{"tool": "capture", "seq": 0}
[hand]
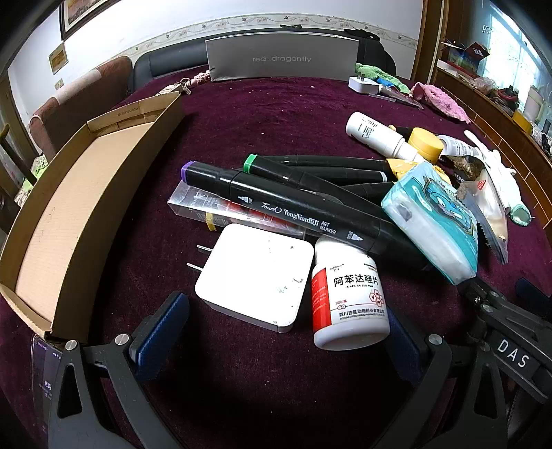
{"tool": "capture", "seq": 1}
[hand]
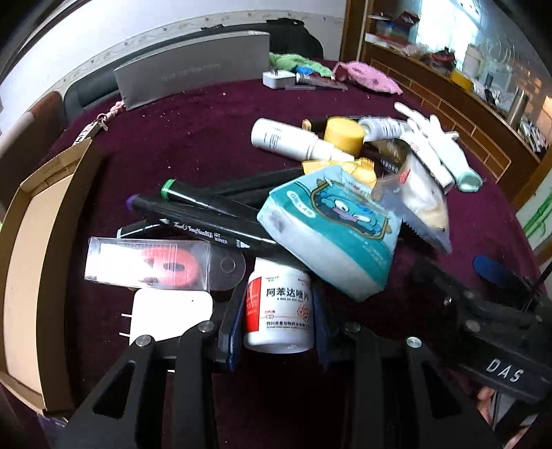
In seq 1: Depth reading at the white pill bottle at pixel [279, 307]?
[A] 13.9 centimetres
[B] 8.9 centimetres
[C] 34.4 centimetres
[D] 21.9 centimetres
[B] 8.9 centimetres
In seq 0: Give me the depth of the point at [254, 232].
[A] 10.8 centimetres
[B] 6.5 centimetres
[A] 10.8 centimetres
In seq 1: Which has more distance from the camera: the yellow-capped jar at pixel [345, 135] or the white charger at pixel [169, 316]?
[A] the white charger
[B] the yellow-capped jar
[B] the yellow-capped jar
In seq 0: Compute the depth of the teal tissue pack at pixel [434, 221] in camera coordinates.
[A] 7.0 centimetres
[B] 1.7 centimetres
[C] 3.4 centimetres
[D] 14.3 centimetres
[A] 7.0 centimetres
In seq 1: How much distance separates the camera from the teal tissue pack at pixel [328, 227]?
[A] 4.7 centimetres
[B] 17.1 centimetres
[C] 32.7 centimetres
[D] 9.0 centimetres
[D] 9.0 centimetres
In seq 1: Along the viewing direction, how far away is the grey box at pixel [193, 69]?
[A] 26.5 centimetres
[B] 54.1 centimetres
[A] 26.5 centimetres
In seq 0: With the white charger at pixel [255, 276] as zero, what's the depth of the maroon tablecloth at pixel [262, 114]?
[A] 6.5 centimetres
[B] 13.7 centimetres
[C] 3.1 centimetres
[B] 13.7 centimetres
